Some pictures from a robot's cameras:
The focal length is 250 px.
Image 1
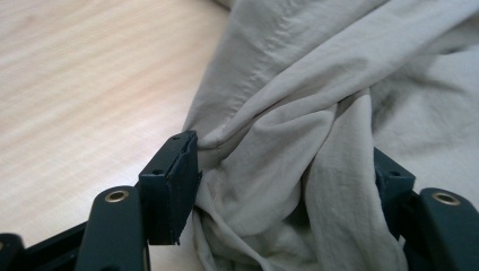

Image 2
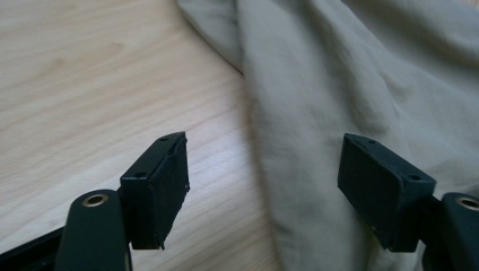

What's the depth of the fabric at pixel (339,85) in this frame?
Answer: 171 millimetres
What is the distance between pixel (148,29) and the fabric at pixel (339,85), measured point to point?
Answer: 157 millimetres
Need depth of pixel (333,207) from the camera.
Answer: 119 millimetres
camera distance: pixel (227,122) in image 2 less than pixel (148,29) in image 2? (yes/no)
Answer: Yes
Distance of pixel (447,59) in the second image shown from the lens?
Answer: 207 millimetres
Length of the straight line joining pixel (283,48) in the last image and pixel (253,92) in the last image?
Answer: 46 millimetres
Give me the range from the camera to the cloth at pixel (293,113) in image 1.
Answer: 95 millimetres
